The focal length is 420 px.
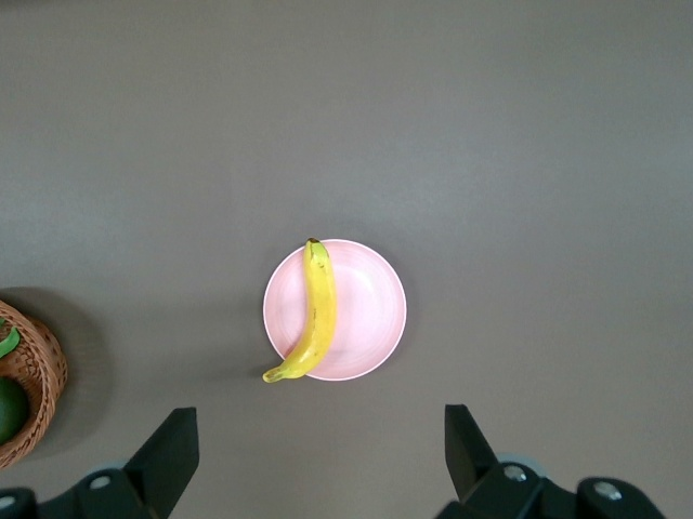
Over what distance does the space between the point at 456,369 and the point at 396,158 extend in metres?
0.314

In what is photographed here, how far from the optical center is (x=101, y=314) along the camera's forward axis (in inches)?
23.45

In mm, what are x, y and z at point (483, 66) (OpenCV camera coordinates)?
(187, -271, 579)

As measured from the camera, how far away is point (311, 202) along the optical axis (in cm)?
58.9

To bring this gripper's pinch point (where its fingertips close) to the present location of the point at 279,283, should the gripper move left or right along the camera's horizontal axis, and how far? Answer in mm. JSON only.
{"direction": "left", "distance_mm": 85}

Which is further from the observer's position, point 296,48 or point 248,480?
point 248,480

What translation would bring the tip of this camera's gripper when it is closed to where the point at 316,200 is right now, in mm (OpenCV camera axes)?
(-35, -145, 425)

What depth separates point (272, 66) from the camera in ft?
1.889

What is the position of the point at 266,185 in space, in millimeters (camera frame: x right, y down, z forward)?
(-115, -106, 586)

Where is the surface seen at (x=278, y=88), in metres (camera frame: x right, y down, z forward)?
(-0.097, -0.240, 0.578)

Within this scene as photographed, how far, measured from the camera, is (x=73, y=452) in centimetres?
60.8

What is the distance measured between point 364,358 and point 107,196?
427 millimetres

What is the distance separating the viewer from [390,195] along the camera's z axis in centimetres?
58.9

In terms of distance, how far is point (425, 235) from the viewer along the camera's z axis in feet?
1.947

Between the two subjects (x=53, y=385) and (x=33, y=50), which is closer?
(x=53, y=385)

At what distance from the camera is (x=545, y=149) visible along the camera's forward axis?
58.7 centimetres

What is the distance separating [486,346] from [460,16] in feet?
1.526

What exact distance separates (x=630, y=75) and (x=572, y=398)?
46.9cm

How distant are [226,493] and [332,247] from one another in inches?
15.67

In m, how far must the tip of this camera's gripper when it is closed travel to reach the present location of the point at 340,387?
0.460

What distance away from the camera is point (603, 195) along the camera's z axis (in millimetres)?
592

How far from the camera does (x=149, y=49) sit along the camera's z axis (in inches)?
22.53

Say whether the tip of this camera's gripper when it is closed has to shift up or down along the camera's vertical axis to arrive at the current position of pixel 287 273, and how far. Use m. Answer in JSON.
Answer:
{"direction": "up", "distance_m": 0.043}

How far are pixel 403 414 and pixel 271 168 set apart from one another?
0.402m
